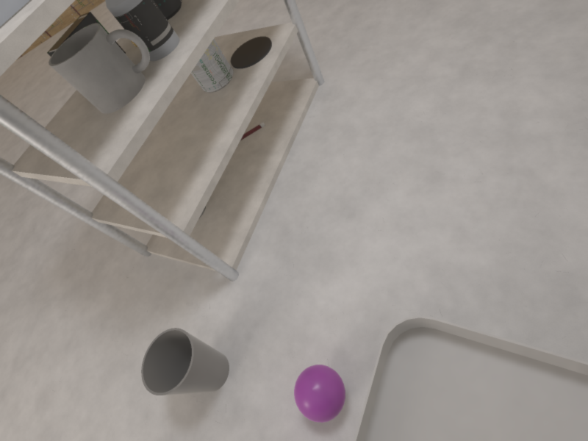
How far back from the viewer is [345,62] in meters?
0.82

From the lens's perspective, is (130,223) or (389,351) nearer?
(389,351)

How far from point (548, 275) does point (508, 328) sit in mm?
89

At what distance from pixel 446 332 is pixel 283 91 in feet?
2.14

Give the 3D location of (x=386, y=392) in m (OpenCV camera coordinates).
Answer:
(0.120, 0.223, 0.428)

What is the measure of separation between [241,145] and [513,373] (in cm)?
65.4

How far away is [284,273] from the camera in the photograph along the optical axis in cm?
57.9

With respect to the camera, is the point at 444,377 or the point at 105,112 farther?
the point at 105,112

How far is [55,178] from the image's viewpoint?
1.472 feet

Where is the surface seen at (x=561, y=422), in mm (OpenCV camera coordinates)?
(286, 216, 354)

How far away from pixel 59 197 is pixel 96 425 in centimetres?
39.4

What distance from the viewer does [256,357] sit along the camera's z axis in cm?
52.1

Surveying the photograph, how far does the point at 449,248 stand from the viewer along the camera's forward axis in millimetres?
493

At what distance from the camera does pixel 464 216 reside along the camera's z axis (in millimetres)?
509

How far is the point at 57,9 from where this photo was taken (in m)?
0.33

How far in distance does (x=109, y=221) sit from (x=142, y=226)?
0.09 metres

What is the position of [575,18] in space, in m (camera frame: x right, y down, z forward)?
(0.527, -0.377, 0.619)

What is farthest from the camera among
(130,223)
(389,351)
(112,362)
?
(112,362)

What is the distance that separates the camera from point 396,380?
43.1 centimetres

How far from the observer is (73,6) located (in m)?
2.01

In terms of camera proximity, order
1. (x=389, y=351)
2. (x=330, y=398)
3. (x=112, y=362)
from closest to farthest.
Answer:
1. (x=330, y=398)
2. (x=389, y=351)
3. (x=112, y=362)

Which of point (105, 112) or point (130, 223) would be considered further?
point (130, 223)

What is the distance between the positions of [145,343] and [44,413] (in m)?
0.23
